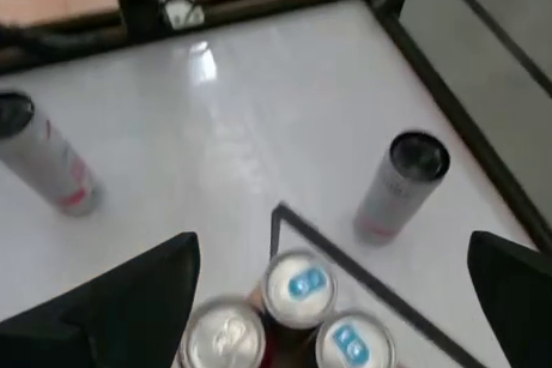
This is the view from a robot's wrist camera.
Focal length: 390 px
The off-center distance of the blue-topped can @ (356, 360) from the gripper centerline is 2.5 centimeters to the right.
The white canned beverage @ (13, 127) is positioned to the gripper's left.
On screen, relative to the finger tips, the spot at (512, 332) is lower.
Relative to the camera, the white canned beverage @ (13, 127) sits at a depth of 33.0 centimeters.
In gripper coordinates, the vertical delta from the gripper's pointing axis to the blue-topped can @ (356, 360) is 12.7 centimeters down.
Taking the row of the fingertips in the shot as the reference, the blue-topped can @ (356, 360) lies below it.
